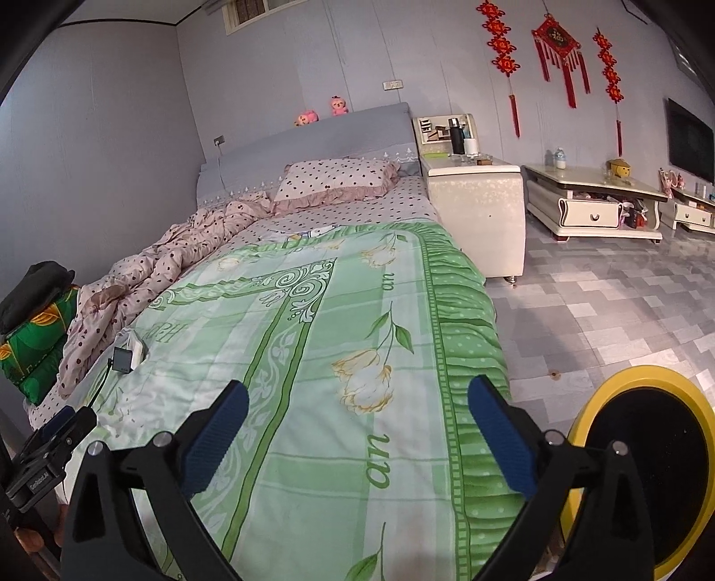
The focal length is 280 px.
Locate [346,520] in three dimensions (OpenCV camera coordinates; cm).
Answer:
(-1.1, 19.9, 19.5)

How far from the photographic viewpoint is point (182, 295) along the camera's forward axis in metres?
0.772

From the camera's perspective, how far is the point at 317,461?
0.858 ft

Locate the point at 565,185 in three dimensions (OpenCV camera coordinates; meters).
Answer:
(1.382, -0.794, 1.312)

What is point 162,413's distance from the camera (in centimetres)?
37.7

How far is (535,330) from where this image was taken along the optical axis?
0.978m

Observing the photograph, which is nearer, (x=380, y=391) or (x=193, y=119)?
(x=380, y=391)

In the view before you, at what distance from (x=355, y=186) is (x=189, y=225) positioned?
1.217 meters

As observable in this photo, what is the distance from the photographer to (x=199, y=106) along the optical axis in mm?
1890

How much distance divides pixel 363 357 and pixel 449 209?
99.0 centimetres

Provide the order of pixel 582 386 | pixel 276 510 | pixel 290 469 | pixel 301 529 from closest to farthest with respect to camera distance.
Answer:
pixel 301 529, pixel 276 510, pixel 290 469, pixel 582 386

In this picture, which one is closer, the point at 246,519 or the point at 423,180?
the point at 246,519

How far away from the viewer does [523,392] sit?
0.774 meters

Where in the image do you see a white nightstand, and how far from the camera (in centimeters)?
(478, 201), 108.7 centimeters

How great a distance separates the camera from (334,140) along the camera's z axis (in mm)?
1792

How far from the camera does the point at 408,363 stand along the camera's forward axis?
349 millimetres

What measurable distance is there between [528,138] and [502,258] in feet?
4.830

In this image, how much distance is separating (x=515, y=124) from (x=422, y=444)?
248.8 centimetres

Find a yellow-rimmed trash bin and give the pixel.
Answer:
[644,461]
